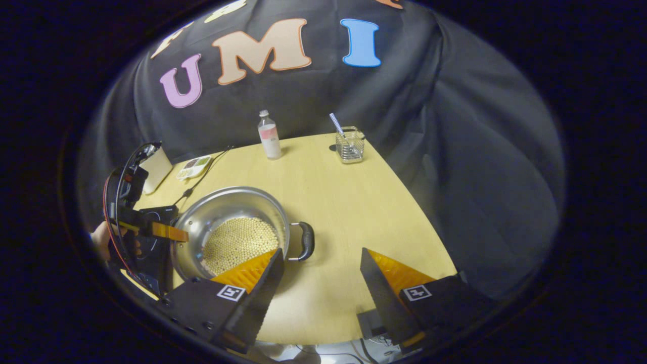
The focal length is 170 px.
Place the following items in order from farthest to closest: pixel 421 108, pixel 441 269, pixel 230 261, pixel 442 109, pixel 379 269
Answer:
pixel 421 108, pixel 442 109, pixel 230 261, pixel 441 269, pixel 379 269

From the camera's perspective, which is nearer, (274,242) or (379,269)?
(379,269)

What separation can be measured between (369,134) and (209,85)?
78.9 centimetres

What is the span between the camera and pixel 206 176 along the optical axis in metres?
0.527

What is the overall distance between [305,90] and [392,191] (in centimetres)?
53.7

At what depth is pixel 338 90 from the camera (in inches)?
22.01

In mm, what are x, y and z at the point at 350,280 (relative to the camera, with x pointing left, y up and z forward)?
(-43, -178, 230)

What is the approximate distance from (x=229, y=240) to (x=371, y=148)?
0.566 m

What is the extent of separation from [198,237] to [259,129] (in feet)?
1.386

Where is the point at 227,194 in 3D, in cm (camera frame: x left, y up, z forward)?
(21.9, -2.1, 32.3)

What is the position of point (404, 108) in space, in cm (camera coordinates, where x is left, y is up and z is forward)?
(-38.0, 42.0, 62.6)

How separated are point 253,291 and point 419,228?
328 mm

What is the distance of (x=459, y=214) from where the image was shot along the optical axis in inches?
23.34

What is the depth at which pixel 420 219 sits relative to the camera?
0.308 meters

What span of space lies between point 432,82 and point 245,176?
0.952 metres

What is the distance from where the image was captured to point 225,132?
24.58 inches

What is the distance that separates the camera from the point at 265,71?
0.443 m

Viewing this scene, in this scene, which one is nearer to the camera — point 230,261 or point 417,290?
point 417,290

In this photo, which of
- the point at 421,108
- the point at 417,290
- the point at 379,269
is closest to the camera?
the point at 417,290

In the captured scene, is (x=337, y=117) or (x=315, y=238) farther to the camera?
(x=337, y=117)

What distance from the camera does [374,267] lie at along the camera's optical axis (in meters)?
0.110

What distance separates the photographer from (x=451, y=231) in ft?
2.151

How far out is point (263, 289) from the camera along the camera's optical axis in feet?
0.261
